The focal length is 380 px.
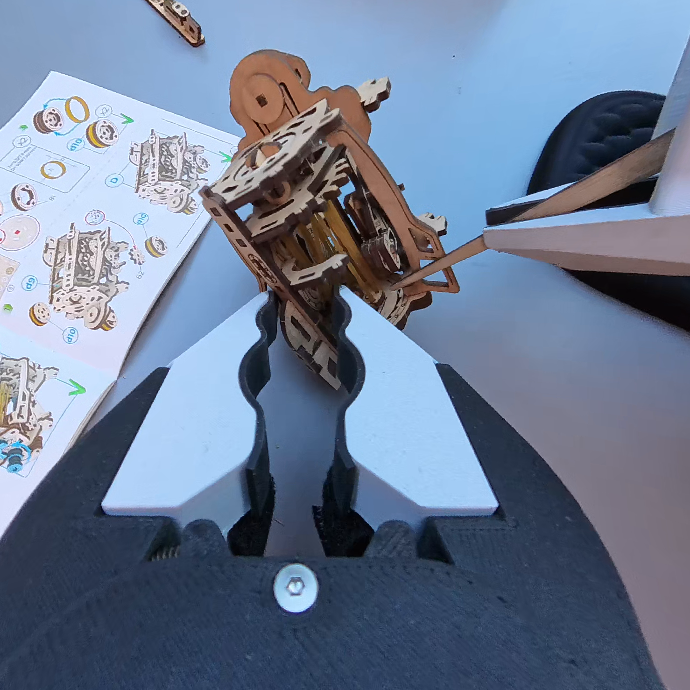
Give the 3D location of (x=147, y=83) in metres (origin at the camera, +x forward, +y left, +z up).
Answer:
(0.214, 0.123, 0.162)

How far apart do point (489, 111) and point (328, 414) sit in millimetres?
207

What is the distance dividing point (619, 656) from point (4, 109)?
0.33m

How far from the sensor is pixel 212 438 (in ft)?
0.24

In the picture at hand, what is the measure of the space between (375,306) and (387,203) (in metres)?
0.04

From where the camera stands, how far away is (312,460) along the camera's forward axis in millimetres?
170

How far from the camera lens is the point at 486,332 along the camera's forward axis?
0.20 m

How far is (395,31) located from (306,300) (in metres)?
0.23

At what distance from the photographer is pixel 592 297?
206 mm

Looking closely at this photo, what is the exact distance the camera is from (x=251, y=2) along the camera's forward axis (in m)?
0.24

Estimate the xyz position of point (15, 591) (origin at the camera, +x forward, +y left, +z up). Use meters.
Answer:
(0.051, 0.047, -0.035)

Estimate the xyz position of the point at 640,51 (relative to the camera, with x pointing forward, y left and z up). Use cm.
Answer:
(25.8, -19.0, 19.2)

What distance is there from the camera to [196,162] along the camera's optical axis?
0.20 m

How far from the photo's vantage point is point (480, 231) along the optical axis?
8.27 inches

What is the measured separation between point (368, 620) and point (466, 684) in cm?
1.2

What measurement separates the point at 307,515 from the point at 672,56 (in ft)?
1.18

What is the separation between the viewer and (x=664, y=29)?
0.870 ft

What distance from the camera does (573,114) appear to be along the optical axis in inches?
8.71
